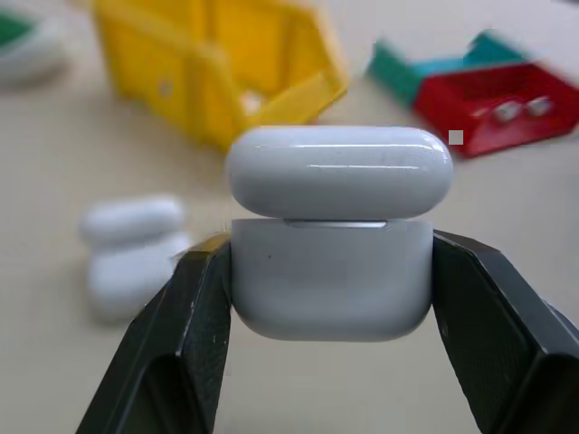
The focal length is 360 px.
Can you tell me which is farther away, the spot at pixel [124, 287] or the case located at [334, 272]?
the spot at pixel [124, 287]
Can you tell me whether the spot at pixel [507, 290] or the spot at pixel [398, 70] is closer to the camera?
the spot at pixel [507, 290]
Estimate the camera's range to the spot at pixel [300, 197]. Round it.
8 cm
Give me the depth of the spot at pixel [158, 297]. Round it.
7 cm
